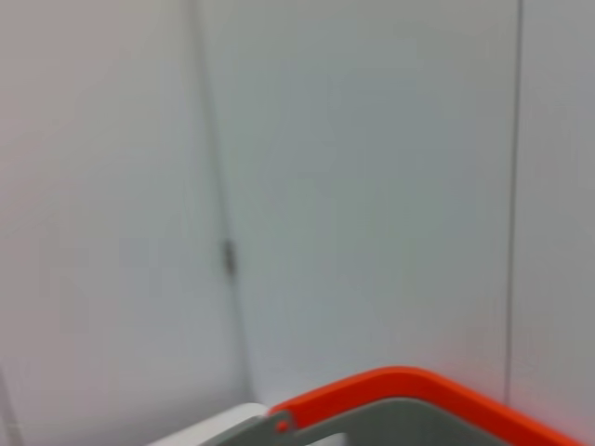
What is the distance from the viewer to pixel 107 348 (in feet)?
2.268

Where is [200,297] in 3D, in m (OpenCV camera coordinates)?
(-0.133, 0.093, 0.729)

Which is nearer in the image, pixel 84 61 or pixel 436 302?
pixel 436 302

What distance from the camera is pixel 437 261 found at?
465mm

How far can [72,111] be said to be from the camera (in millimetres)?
595

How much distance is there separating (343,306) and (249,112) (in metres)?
0.234

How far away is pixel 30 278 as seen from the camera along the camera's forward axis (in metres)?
0.626

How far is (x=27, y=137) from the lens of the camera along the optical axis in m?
0.582

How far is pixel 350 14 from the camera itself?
472 millimetres

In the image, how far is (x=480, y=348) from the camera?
0.451 metres

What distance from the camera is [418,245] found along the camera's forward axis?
477mm

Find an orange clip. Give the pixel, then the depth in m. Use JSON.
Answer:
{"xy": [400, 385], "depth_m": 0.466}

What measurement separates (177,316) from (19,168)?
257 mm

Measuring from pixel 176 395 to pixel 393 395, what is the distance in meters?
0.386

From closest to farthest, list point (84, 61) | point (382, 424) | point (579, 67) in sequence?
point (579, 67), point (382, 424), point (84, 61)

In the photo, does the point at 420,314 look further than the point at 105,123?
No

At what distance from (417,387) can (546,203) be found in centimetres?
18.4

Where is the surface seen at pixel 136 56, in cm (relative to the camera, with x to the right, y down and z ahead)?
(-17.9, -18.2, 60.7)
